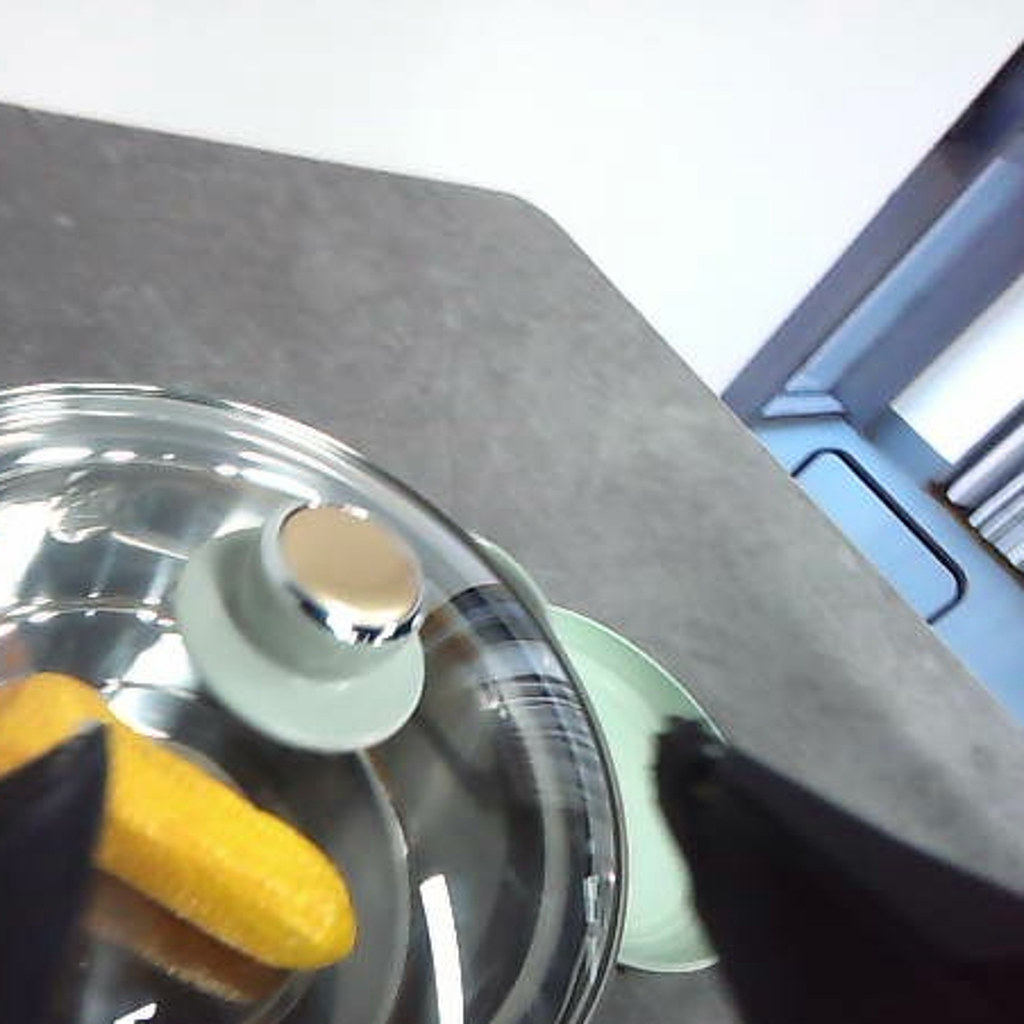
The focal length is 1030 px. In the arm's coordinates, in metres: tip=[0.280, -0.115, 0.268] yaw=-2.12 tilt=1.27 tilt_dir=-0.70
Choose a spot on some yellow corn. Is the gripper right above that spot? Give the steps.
Yellow corn: at (178, 827)
Going straight down, the gripper lands: below the image
Gap right in the image ≈ 0.009 m
Gap up in the image ≈ 0.093 m
Image right, in the arm's axes = (cos(yaw), sin(yaw)) = (cos(-2.12), sin(-2.12)) = (-0.522, -0.853)
Image up, in the arm's axes = (-sin(yaw), cos(yaw)) = (0.853, -0.522)
Move = gap right × image right + gap up × image up = 0.009 × (-0.522, -0.853) + 0.093 × (0.853, -0.522) = (0.075, -0.056) m
New position = tip + move = (0.280, -0.115) + (0.075, -0.056) = (0.355, -0.171) m
Distance to move = √(0.075² + (-0.056)²) = 0.094 m
Lined up (within 0.02 m)? 0.094 ≥ 0.02, so no
